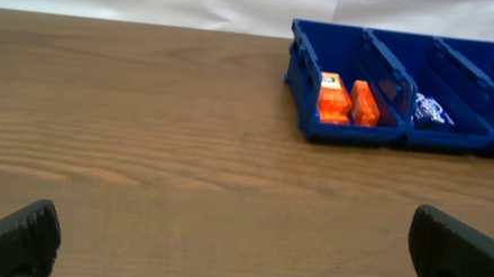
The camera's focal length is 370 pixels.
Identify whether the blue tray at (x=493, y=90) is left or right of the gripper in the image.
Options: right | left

right

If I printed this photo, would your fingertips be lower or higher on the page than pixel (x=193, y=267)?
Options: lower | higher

higher

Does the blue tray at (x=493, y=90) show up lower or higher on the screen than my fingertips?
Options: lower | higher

higher

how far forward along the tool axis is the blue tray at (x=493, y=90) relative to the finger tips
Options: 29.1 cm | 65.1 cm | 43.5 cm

29.1 cm

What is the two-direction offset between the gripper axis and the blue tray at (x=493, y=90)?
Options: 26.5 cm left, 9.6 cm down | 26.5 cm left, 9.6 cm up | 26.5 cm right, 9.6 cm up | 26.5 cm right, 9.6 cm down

26.5 cm right, 9.6 cm down

